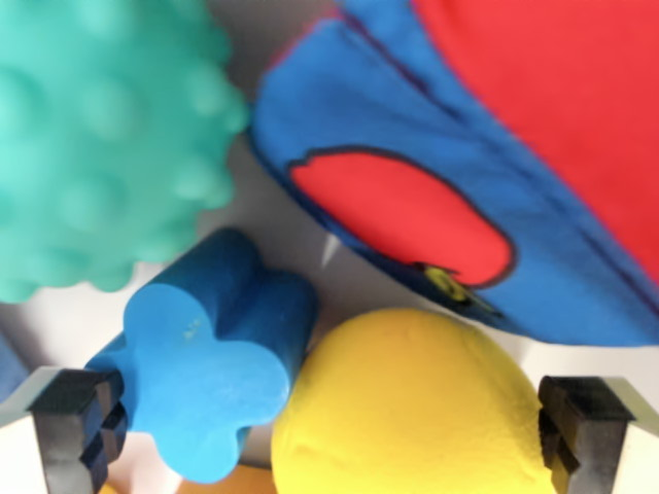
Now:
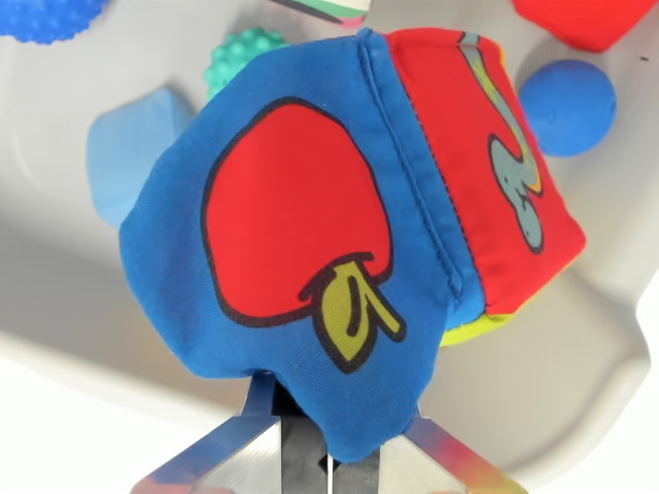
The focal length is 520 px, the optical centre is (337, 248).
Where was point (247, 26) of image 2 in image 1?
out of view
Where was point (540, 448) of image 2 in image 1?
out of view
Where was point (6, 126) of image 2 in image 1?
out of view
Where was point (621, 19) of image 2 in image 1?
out of view
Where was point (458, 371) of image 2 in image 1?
out of view
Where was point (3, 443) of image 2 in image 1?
out of view
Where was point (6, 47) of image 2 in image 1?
out of view
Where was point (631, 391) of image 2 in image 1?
out of view
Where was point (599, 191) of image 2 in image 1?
out of view
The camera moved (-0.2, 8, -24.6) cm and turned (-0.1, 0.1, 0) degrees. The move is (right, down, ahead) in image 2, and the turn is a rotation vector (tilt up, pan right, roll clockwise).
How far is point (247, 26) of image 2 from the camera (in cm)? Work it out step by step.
In image 1: out of view, so can't triangulate
Depth by eye ~ 35.8 cm
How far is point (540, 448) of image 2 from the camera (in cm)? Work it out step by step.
In image 1: out of view, so can't triangulate
Depth by eye ~ 33.7 cm
